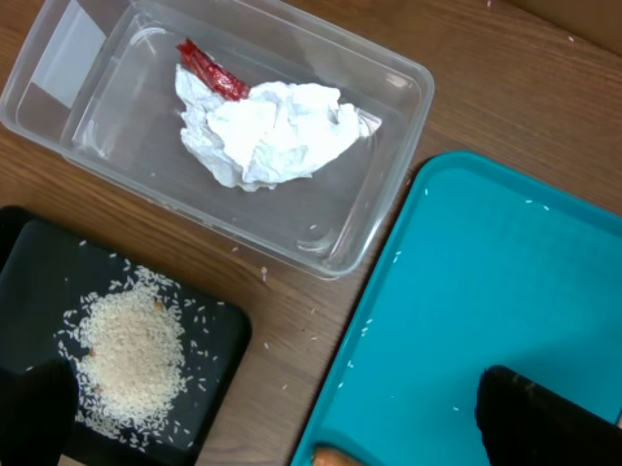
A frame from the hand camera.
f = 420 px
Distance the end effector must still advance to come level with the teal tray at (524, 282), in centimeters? 28.8 cm
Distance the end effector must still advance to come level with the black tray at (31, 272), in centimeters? 29.1 cm
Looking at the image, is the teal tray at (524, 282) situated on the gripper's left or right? Right
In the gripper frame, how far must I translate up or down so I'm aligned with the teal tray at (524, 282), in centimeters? Down: 15.8 cm
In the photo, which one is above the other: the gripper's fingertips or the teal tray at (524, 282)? The teal tray at (524, 282)
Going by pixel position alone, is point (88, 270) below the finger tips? No
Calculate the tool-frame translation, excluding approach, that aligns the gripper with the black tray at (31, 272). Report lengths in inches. Left: 9.8 in, then down: 5.9 in
